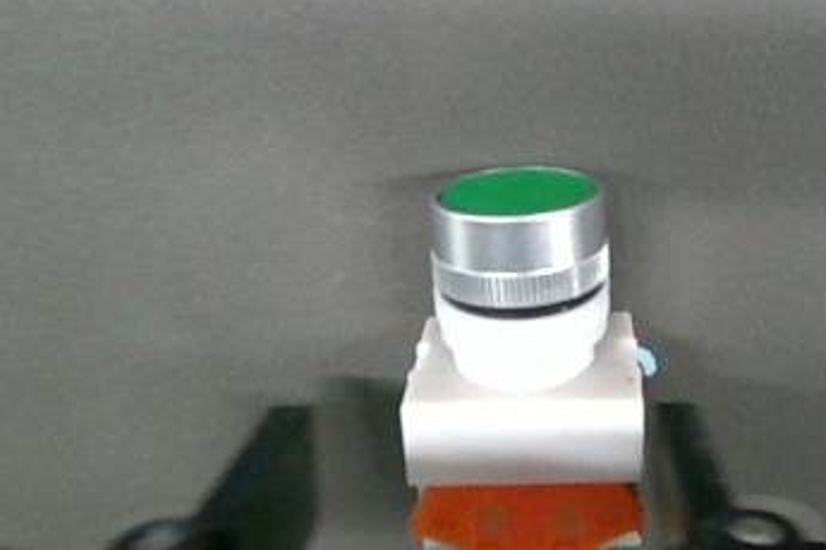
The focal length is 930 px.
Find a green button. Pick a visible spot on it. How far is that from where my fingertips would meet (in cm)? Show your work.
Where the fingertips would meet: pixel (485, 489), depth: about 16.4 cm
Green button: pixel (523, 190), depth: about 14.7 cm
Forward = object depth - fingertip depth = 14.7 - 16.4 = -1.7 cm
Right of the fingertips: about 0.7 cm
Down from the fingertips: about -5.4 cm
Total distance = sqrt(forward^2 + right^2 + down^2) = sqrt((-1.7)^2 + 0.7^2 + (-5.4)^2) = 5.7 cm
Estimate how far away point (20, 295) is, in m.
0.167
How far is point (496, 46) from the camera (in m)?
0.153
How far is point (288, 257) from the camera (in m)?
0.164
